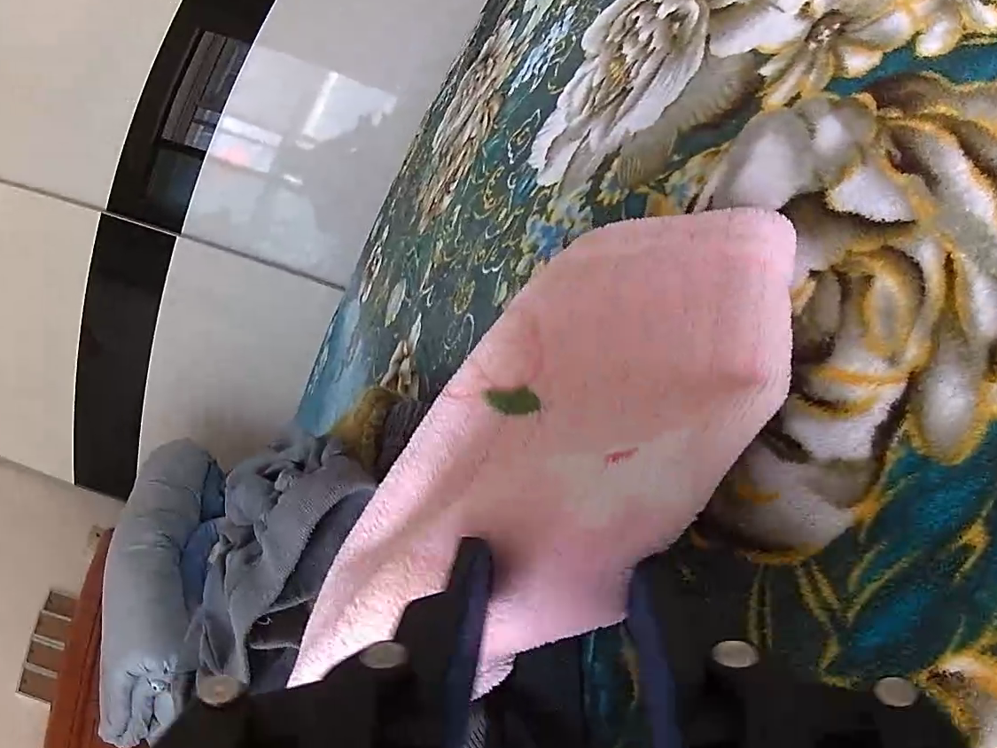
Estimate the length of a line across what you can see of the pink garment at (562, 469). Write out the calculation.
True size ≈ 6.4 cm
Edges: (449, 384), (665, 546)
Apparent size = √((665 - 449)² + (546 - 384)²) = 270 px
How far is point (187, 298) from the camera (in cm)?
125.9
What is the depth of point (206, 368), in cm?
135.8
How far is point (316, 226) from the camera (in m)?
1.381
